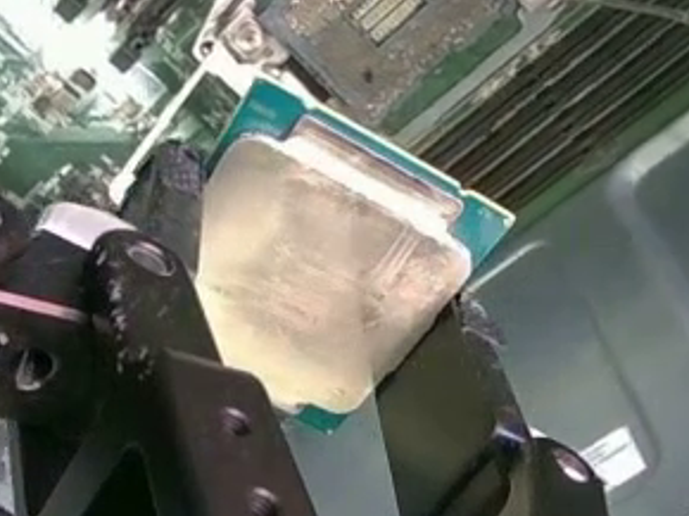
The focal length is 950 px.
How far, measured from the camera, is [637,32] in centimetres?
29.7

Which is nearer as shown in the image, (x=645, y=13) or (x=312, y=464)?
(x=645, y=13)

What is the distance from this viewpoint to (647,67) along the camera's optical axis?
11.91 inches

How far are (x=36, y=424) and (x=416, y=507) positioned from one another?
5.6 cm

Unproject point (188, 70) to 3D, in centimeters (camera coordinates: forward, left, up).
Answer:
(29.4, 4.9, 5.8)

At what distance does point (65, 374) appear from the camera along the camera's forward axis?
0.103 meters

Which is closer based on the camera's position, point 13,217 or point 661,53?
point 13,217

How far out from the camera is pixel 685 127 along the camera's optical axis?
31.3 centimetres

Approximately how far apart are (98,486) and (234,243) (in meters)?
0.058

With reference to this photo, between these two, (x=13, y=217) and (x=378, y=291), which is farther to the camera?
(x=378, y=291)

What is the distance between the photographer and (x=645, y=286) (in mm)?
276

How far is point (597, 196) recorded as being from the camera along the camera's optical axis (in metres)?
0.319

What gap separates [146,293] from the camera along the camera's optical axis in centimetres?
10.3

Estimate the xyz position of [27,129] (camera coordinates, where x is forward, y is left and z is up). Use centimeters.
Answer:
(29.9, 10.3, 4.1)

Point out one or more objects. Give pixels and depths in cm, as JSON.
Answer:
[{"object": "cpu", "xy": [324, 262], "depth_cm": 14.3}]

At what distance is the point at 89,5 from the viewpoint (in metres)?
0.278

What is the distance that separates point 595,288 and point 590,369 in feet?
0.101

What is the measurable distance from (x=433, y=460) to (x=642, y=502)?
111mm
